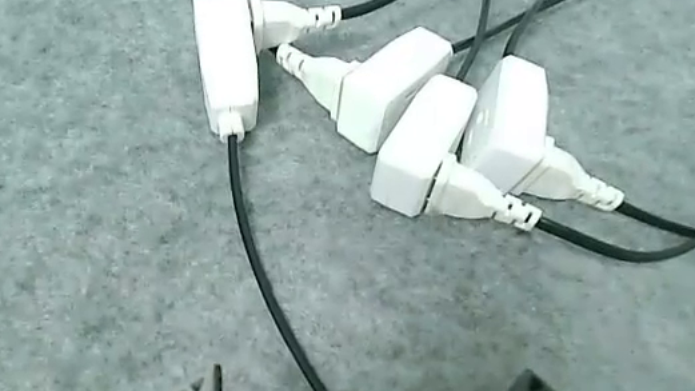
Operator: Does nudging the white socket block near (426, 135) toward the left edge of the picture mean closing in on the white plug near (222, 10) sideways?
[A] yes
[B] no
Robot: [A] yes
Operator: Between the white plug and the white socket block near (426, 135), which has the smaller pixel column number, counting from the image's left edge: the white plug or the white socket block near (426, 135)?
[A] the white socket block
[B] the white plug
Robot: [B] the white plug
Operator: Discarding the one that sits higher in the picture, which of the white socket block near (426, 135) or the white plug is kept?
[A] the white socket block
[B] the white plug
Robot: [A] the white socket block
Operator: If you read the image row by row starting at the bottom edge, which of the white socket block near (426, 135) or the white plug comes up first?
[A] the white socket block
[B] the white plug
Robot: [A] the white socket block
